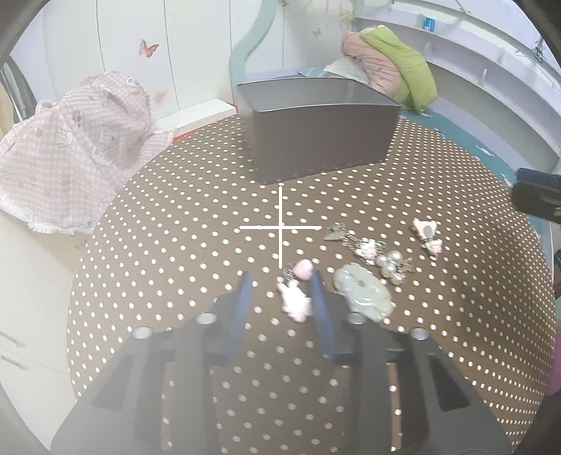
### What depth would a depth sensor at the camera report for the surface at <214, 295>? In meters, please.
0.123 m

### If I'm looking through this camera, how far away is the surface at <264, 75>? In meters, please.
1.260 m

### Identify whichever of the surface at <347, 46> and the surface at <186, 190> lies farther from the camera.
The surface at <347, 46>

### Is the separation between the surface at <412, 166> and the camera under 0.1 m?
No

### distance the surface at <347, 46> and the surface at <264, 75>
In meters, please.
0.623 m

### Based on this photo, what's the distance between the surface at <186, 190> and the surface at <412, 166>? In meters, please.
0.242 m

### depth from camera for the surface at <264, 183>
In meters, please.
0.185 m

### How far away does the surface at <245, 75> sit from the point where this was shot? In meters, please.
1.187 m

